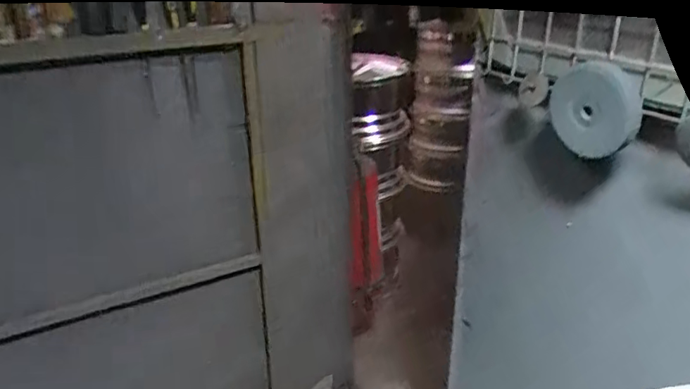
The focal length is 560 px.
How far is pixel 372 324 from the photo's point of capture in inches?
80.75

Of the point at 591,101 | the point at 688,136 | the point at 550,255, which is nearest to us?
the point at 688,136

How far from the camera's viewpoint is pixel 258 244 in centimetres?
149.8

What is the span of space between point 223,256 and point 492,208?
2.496 ft

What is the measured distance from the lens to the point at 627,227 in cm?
80.5

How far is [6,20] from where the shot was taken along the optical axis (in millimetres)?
1006

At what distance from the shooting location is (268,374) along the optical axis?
6.650 ft

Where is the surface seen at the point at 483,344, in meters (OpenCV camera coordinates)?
(0.261, 0.282, 1.059)

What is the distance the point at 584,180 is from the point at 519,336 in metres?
0.334

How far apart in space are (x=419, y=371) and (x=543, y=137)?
1.344 metres

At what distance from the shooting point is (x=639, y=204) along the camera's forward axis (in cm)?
77.4

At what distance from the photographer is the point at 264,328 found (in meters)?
1.871

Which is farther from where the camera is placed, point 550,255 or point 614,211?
point 550,255

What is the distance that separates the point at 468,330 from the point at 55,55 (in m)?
0.908

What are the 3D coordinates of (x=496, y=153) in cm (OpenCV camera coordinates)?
(26.3, -7.0, 97.3)

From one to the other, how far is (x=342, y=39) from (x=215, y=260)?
677mm

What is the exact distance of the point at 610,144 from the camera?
0.704 m

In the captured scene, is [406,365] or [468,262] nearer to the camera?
[468,262]

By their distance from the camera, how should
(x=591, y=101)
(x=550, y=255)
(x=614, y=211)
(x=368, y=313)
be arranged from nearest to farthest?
(x=591, y=101) < (x=614, y=211) < (x=550, y=255) < (x=368, y=313)

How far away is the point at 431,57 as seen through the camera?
9.271 ft

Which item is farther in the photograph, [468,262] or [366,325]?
[366,325]

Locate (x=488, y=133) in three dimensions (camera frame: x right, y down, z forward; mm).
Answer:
(250, -106, 980)

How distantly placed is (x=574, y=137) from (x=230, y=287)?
1160 mm
